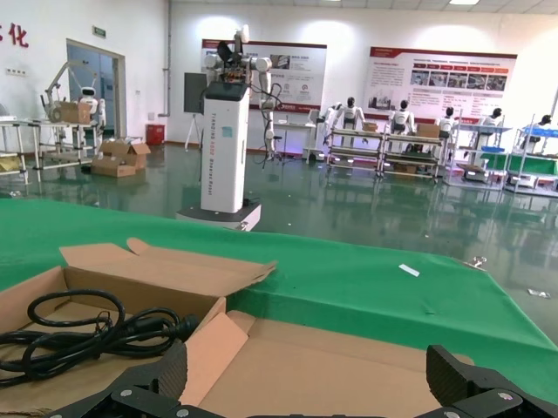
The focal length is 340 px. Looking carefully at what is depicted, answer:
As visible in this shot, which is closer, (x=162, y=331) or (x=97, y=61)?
(x=162, y=331)

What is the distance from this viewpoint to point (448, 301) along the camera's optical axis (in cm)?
56.0

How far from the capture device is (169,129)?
6.99 m

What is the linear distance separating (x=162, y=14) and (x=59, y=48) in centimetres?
233.4

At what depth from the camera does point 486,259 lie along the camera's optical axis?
287.3 cm

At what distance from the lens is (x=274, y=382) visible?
357 millimetres

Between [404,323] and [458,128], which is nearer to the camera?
[404,323]

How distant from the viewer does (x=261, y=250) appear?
72.1 centimetres

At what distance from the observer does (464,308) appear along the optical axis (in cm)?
54.3

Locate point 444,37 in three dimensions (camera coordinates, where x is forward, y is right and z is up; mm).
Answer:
(5800, 2802, 2993)

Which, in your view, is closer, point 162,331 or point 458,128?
point 162,331

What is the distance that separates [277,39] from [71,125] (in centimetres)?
377.8

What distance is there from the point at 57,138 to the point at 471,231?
217.30 inches

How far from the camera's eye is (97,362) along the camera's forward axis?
37.4 cm

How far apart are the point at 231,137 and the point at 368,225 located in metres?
1.76

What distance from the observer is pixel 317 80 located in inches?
245.85

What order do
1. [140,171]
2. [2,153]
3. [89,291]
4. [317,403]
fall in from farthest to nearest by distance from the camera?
1. [140,171]
2. [2,153]
3. [89,291]
4. [317,403]

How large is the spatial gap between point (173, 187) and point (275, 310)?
13.381 ft

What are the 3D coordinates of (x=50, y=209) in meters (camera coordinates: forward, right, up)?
(0.857, -0.585, 0.004)

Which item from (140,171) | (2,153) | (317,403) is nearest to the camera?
(317,403)

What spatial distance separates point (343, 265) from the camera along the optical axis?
668 mm

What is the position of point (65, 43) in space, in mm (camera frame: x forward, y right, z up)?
(4983, -3174, 2485)

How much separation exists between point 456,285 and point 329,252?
0.25 m
